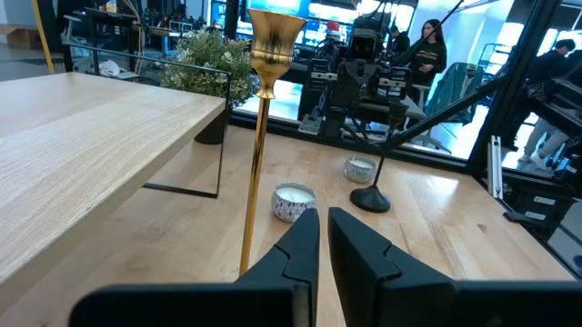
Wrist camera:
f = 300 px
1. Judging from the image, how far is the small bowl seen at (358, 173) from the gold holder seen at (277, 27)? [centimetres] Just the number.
44.4
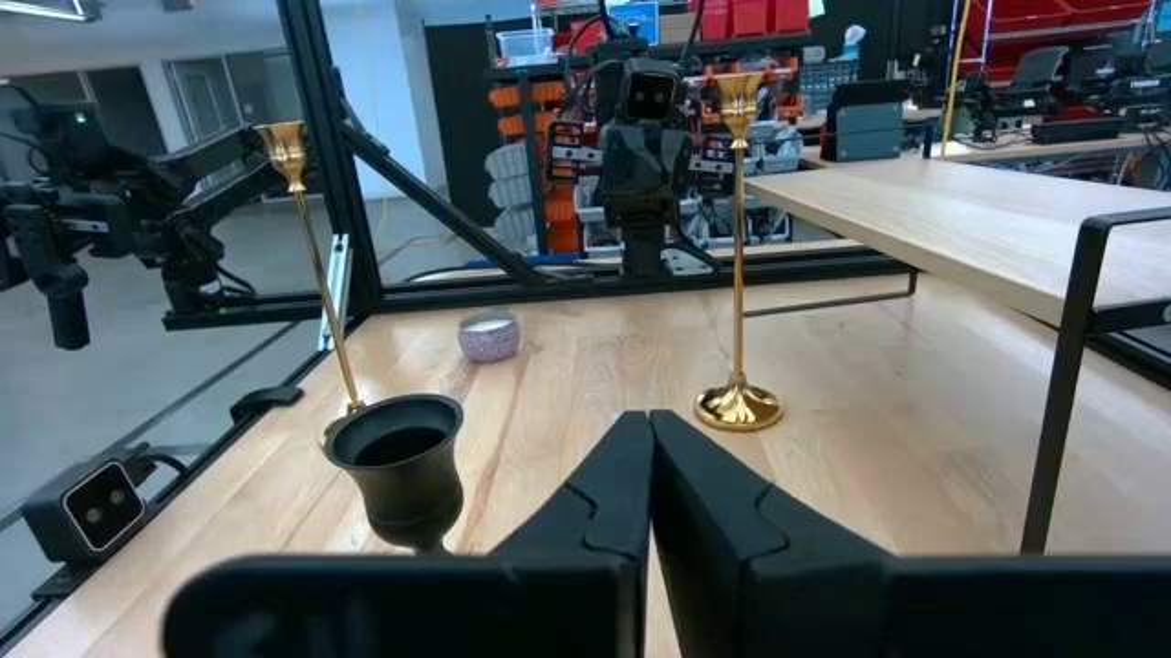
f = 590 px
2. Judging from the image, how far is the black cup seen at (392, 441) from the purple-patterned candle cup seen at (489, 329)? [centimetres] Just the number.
44.0
